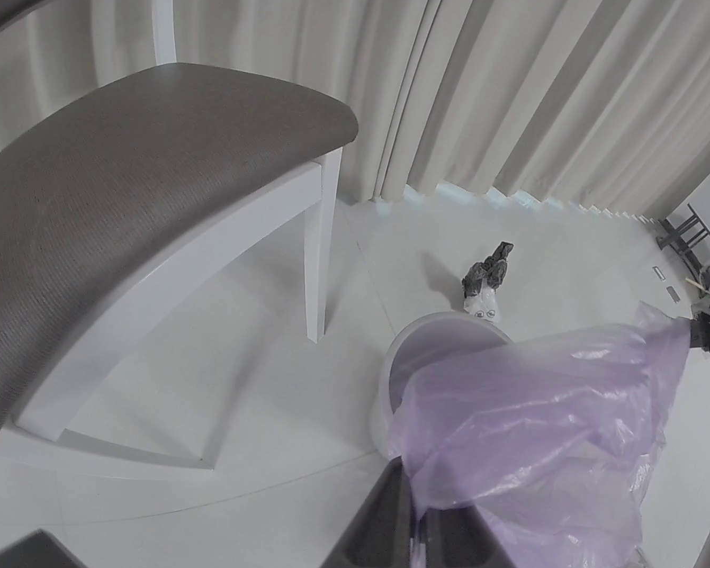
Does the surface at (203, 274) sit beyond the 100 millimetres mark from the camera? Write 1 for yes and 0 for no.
1
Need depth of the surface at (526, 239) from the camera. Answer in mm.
925 millimetres
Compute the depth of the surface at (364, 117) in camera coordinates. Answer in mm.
649 millimetres
